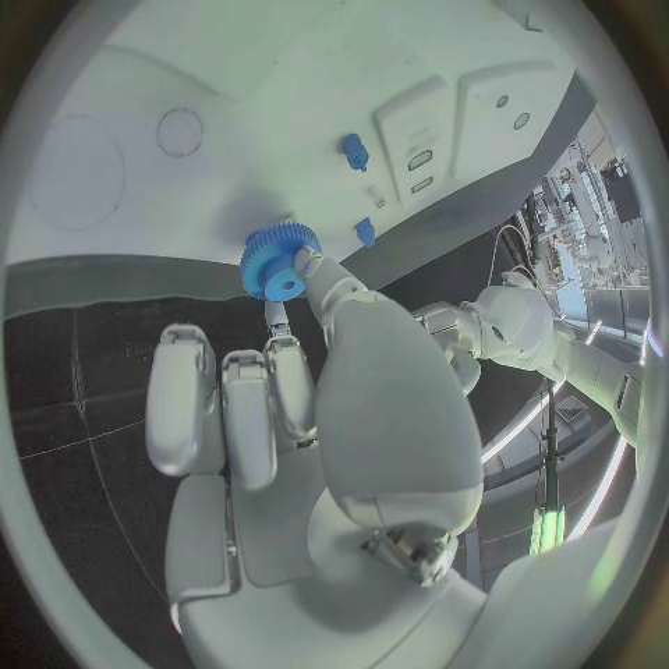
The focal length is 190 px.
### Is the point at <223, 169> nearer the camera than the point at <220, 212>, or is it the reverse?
the point at <223, 169>

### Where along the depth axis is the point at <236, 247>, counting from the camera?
about 153 mm

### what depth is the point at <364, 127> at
about 92 mm

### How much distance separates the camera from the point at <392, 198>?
about 177 mm

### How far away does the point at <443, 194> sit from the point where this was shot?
about 194 mm

